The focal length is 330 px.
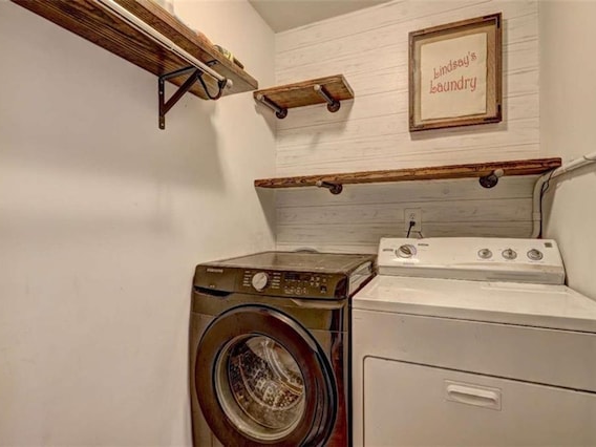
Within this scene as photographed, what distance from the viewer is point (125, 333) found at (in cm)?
107

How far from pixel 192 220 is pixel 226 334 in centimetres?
48

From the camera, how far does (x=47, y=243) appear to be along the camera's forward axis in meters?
0.84

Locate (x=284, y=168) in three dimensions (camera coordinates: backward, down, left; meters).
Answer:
(-2.17, -0.36, 0.09)

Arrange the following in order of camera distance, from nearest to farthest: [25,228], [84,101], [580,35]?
[25,228]
[84,101]
[580,35]

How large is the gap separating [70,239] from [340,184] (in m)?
1.26

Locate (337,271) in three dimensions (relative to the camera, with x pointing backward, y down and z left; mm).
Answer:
(-1221, 176, -144)

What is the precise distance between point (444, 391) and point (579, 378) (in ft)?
1.12

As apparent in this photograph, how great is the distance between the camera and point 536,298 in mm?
1118

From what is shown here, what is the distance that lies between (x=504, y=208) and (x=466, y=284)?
1.93ft

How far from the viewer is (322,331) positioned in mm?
1156

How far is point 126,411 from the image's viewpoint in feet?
3.51

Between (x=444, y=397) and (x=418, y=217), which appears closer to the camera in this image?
(x=444, y=397)

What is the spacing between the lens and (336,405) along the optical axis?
1.15 meters

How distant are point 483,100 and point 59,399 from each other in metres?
2.11

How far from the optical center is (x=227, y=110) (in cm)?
162

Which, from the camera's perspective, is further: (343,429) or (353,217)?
(353,217)

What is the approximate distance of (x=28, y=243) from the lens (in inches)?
31.4

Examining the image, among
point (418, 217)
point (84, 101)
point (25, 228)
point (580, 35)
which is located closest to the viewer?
point (25, 228)

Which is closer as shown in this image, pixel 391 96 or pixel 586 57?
pixel 586 57

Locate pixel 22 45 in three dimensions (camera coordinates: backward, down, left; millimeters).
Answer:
(-788, -437, 677)

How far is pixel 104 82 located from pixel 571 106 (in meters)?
1.62

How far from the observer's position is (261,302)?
1246 millimetres
